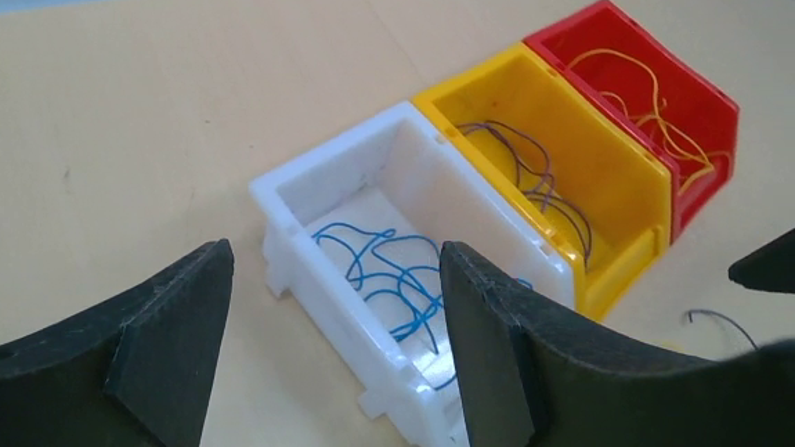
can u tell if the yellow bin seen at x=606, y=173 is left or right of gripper Right for the yellow bin seen at x=606, y=173.
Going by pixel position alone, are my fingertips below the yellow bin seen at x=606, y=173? Yes.
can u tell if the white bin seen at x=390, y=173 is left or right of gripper Right for the white bin seen at x=390, y=173.
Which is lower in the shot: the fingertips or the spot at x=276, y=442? The spot at x=276, y=442 is lower in the shot.
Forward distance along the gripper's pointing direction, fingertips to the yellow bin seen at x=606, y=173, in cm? 16.6 centimeters along the approach axis.
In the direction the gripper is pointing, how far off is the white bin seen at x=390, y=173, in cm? Looks like 15.7 centimeters.
